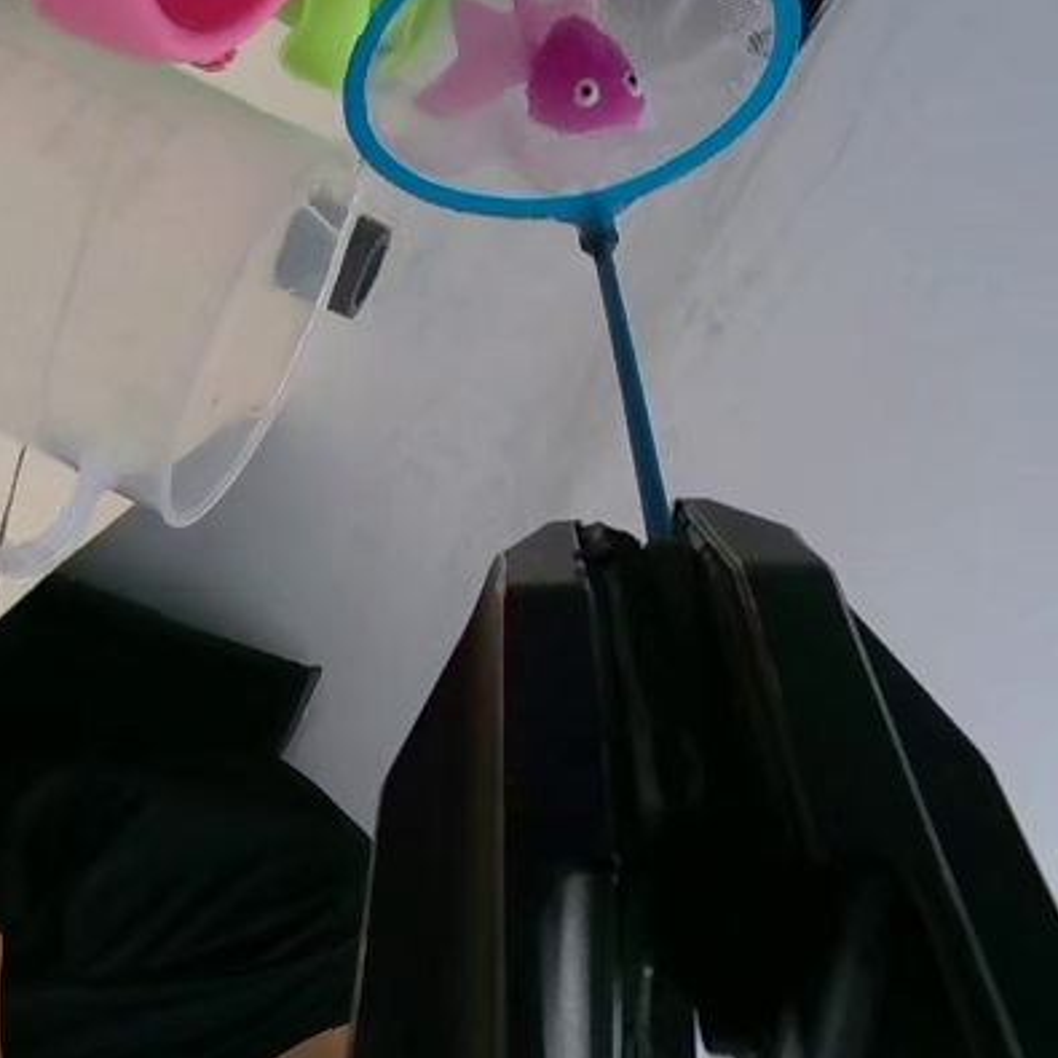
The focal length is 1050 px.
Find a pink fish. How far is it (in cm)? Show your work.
Position in the image: (558, 62)
Endpoints: (452, 39), (629, 67)
Size in the image = √((629 - 452)² + (67 - 39)²) = 179 px
True size ≈ 3.1 cm
Depth = focal length · true size / size in the image = 1050 · 3.1 / 179 = 18.2 cm
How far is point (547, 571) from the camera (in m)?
0.077
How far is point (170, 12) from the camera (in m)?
0.202
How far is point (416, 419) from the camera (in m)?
0.871
